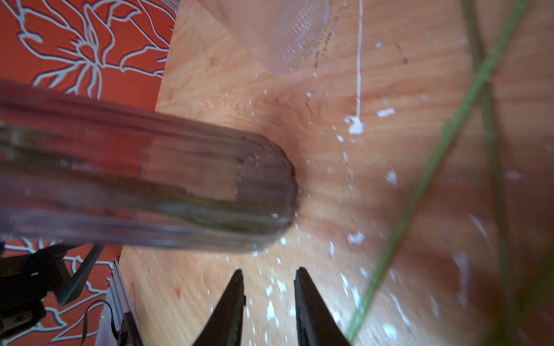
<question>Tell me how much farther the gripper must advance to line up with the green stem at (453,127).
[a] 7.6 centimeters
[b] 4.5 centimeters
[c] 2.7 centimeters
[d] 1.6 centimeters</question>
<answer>b</answer>
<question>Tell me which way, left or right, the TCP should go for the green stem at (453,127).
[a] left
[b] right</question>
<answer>b</answer>
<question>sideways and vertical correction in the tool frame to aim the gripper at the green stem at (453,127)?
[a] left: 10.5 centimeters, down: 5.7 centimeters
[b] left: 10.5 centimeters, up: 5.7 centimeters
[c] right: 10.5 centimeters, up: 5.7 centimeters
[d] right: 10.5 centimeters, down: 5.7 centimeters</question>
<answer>c</answer>
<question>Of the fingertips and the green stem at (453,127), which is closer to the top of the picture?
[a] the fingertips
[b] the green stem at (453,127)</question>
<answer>b</answer>
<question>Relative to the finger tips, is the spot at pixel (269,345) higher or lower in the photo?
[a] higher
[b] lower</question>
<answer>b</answer>
